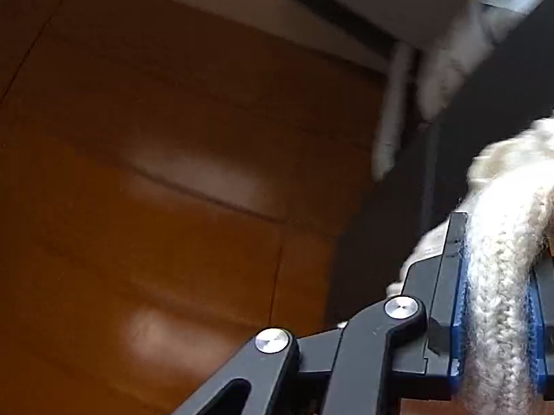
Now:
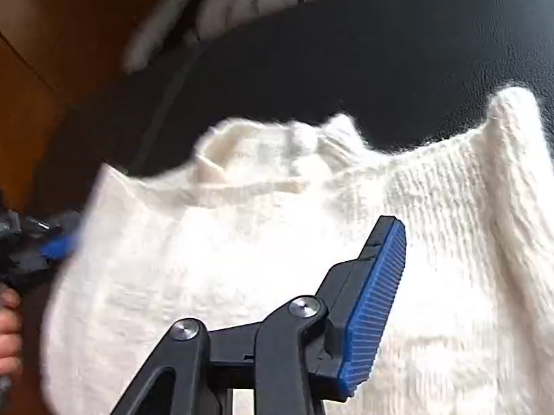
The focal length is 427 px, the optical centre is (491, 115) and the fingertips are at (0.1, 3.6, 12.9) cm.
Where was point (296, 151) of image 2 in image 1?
[545, 138]
